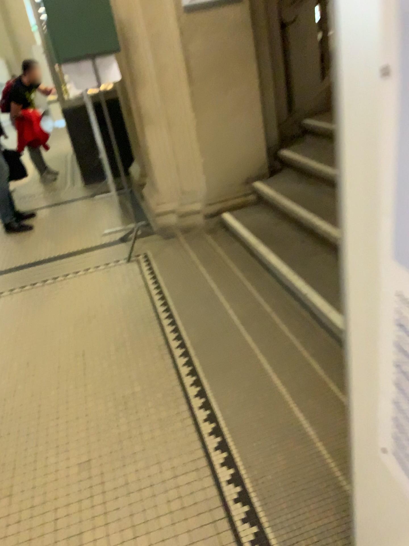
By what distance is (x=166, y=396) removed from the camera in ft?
6.86

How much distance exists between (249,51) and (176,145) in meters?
0.87

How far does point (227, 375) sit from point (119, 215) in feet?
8.22

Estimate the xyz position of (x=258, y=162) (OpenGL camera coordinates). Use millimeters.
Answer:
(420, 874, -3664)

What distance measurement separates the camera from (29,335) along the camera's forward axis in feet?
9.16

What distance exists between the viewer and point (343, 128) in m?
0.72

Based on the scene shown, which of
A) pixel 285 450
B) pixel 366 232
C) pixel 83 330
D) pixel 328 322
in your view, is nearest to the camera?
pixel 366 232

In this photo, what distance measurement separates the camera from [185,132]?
11.7 ft

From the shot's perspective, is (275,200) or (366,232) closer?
(366,232)

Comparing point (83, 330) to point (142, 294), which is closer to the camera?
point (83, 330)

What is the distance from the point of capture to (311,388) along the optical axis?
197cm

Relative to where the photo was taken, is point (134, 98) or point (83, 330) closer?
point (83, 330)

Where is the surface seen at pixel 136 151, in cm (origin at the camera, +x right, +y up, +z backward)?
(-58, 101, -385)

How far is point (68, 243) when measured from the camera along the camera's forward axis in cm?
412

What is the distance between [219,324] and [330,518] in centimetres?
123

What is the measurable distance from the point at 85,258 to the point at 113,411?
1.92 metres

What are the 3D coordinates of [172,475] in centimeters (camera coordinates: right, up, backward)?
(-12, -76, -170)

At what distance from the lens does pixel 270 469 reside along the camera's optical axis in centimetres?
164

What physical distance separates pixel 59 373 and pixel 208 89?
2.24m

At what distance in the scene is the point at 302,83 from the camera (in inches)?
155

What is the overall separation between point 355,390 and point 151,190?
317 cm

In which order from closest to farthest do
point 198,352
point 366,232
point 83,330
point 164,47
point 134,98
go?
point 366,232, point 198,352, point 83,330, point 164,47, point 134,98

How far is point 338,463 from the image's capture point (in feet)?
5.27
